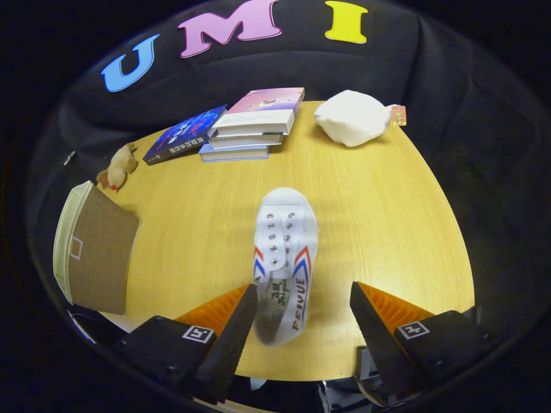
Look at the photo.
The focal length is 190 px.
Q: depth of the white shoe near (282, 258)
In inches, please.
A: 8.4
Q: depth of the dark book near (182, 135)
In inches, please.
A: 17.1
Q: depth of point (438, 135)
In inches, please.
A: 20.5
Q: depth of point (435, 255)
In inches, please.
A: 8.1
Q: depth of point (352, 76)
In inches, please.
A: 19.6
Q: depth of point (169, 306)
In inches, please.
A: 9.9
